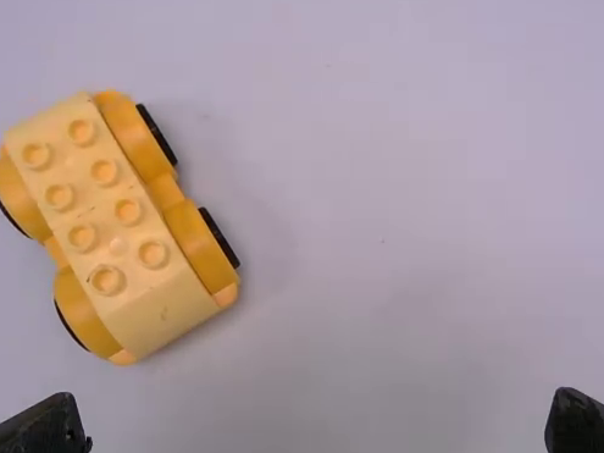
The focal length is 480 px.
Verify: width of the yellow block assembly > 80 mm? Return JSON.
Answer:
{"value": false}
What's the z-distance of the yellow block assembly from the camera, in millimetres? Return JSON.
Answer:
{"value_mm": 153}
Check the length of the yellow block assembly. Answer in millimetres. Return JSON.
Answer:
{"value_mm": 87}
